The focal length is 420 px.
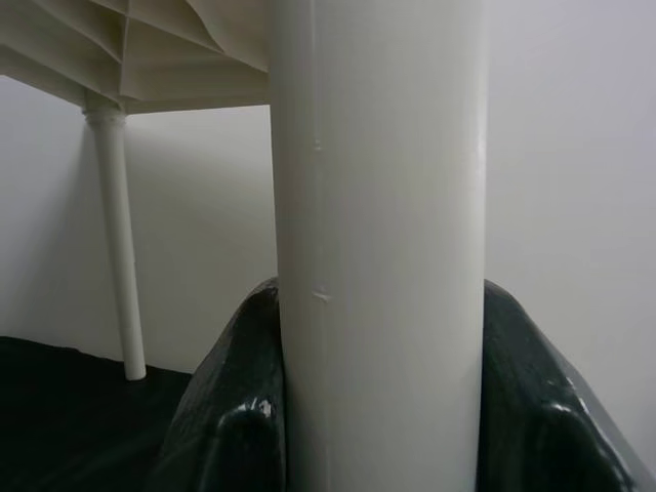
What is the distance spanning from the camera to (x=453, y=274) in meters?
0.063

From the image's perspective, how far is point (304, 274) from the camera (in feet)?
0.207

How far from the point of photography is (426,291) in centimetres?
6.1

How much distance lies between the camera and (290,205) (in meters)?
0.064

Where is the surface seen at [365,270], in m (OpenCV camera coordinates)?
(0.005, 0.004, 0.060)

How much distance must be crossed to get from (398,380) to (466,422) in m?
0.014

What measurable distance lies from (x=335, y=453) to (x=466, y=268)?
0.114 feet

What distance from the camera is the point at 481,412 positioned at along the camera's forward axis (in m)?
0.066

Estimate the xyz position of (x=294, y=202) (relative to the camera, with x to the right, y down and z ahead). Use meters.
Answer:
(-0.005, -0.006, 0.064)

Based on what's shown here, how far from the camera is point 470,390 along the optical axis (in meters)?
0.064

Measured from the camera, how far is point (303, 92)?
0.201 ft

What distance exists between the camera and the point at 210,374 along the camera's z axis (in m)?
0.063

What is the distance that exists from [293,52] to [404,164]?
0.024 metres

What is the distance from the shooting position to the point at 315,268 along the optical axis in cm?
6.2

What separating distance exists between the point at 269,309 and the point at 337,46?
0.044m

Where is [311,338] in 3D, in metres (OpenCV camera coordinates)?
(-0.003, 0.015, 0.063)

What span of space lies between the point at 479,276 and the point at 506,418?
0.021 meters
